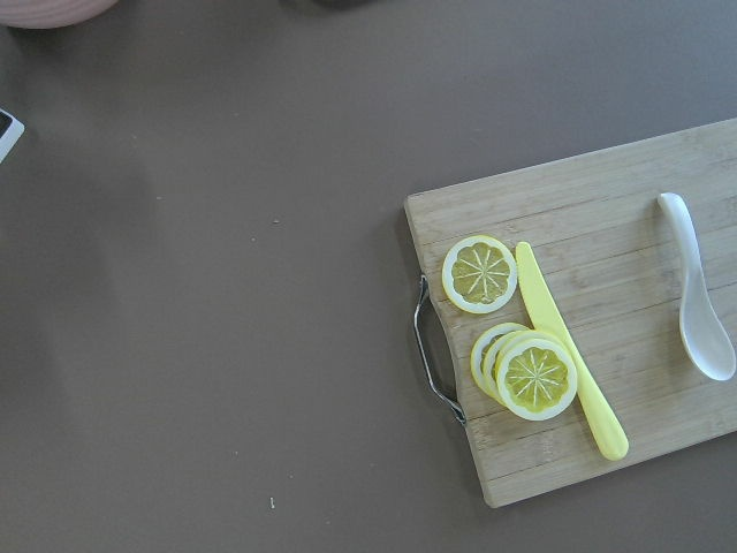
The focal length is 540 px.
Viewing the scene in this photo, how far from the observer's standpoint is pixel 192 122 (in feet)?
1.38

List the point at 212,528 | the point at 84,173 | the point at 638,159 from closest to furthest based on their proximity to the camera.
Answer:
the point at 212,528
the point at 84,173
the point at 638,159

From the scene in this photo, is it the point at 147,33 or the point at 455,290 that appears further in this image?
the point at 147,33

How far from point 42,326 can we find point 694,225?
0.51 meters

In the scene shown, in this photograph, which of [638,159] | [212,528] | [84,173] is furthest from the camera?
[638,159]

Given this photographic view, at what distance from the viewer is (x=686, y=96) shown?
18.05 inches

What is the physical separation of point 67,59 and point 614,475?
0.53m

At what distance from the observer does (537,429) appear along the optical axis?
391 millimetres

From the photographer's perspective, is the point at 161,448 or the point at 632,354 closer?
the point at 161,448

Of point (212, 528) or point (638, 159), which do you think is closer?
point (212, 528)

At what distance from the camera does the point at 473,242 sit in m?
0.40

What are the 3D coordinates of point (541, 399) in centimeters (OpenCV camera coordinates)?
(12.2, 8.4, 37.9)

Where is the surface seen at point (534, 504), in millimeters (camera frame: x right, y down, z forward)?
(123, 166, 397)

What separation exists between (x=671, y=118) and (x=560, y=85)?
10.0cm

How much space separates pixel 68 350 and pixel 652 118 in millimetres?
499

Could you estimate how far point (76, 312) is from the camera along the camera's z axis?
1.284 feet

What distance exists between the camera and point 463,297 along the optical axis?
396 millimetres

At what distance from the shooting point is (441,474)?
395 millimetres

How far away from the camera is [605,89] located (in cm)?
45.3

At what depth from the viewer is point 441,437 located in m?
0.40

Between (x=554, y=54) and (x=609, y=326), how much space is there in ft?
0.76

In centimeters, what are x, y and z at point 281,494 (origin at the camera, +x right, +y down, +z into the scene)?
(-6.3, 15.4, 38.4)

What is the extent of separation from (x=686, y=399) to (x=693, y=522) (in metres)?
0.09
